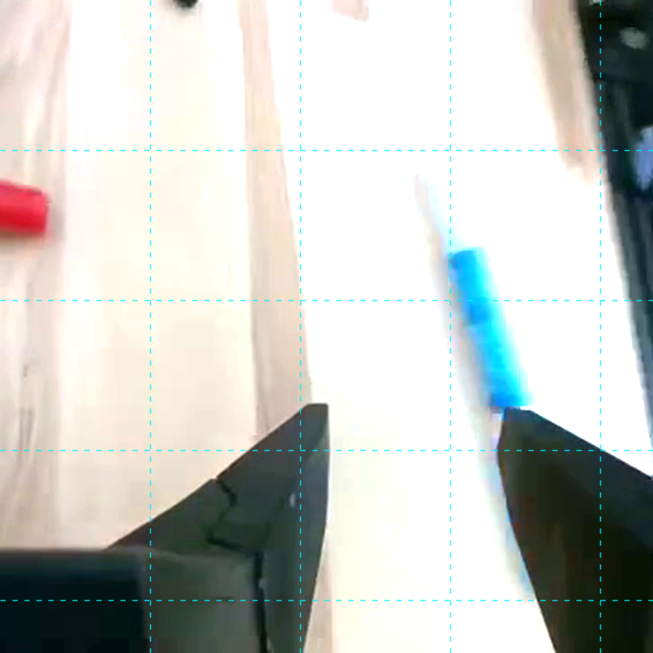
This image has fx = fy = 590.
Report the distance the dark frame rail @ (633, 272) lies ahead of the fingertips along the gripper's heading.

Roughly 4.6 inches.

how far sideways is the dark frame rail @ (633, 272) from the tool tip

3.5 inches right.

